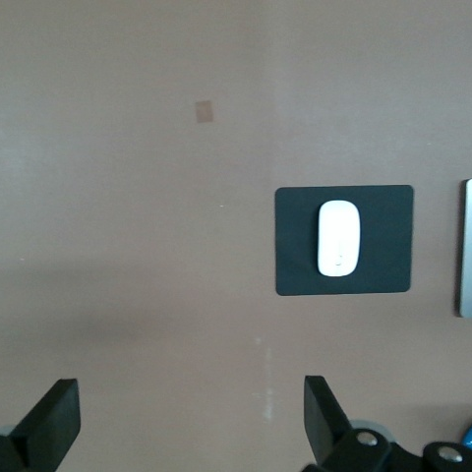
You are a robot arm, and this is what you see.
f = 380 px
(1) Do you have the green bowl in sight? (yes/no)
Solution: No.
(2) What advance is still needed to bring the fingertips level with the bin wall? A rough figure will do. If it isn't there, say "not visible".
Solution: not visible
(3) Quick one: in the hand's frame, is the white mouse at pixel 338,238 up or down from the tool line, and how far? A rough figure will do. If it isn't there, say "not visible".
Solution: 3 cm up.
